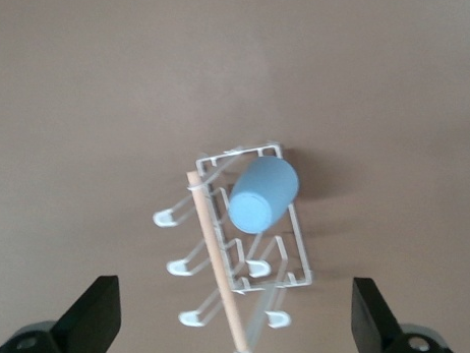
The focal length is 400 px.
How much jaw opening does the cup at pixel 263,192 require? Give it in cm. Roughly 7.0 cm.
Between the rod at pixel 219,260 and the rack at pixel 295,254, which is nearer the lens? The rod.
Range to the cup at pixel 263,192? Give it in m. Roughly 0.450 m.
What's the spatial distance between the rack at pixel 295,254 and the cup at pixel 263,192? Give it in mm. Roughly 212 mm.
